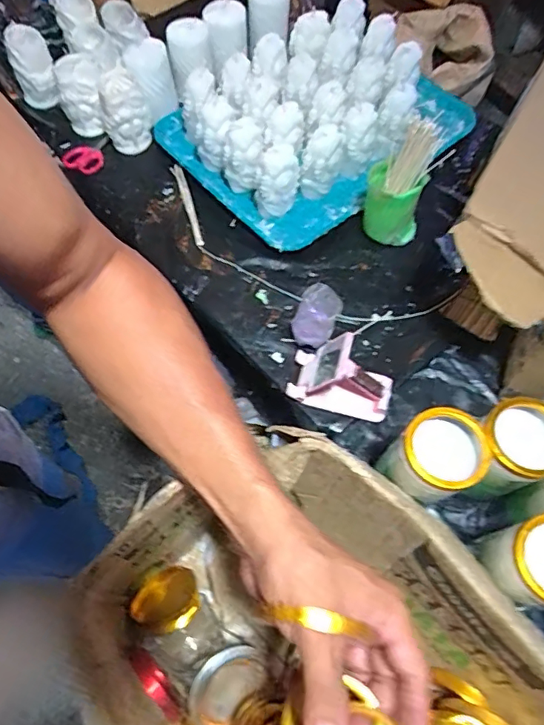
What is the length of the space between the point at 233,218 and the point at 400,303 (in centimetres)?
27.1

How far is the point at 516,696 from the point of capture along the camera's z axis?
0.397 meters

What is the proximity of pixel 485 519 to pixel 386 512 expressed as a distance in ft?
0.743

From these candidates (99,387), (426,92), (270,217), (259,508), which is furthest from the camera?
(426,92)

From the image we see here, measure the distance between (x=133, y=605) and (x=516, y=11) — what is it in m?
2.389

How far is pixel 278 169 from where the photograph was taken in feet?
2.298

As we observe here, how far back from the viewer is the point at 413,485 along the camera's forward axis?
45.6 centimetres

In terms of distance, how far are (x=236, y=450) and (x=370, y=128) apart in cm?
59.1

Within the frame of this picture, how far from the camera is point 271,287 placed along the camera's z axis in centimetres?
70.3

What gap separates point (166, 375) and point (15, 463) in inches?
9.32

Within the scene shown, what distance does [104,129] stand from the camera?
80.1cm

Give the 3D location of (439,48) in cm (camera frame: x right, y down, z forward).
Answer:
(52.8, -99.6, 167.2)

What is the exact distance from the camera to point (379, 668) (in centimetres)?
31.2

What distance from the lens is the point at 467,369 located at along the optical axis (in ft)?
2.169

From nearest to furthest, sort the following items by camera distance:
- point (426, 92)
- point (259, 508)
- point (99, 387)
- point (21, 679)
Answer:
1. point (259, 508)
2. point (99, 387)
3. point (426, 92)
4. point (21, 679)

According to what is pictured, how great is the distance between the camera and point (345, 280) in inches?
28.12

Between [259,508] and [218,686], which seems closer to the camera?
[259,508]

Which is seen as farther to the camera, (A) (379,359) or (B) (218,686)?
(A) (379,359)

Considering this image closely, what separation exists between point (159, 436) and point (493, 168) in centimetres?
102.6

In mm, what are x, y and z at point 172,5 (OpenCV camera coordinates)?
(-165, -585, 843)

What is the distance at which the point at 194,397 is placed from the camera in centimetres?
34.0

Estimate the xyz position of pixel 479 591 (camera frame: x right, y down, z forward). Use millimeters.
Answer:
(150, 166, 365)
